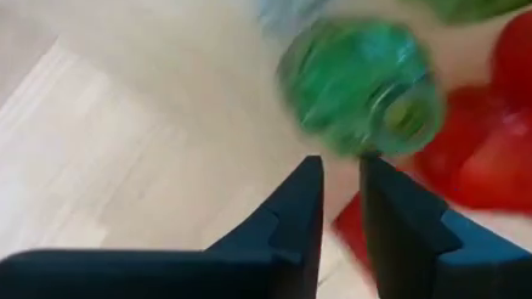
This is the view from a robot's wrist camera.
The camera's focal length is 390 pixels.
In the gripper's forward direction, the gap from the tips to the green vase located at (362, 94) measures 42 millimetres.
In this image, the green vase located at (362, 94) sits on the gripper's right.
